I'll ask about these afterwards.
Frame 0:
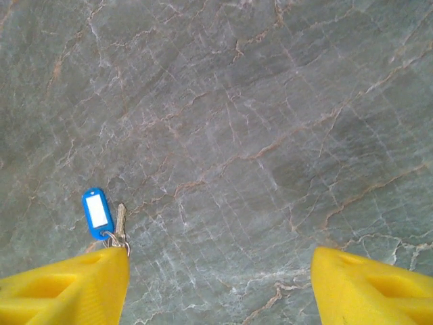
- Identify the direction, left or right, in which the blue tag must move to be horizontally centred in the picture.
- right
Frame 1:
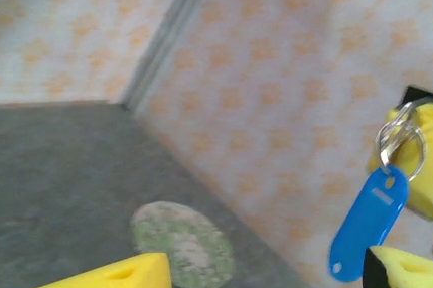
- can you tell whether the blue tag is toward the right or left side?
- right
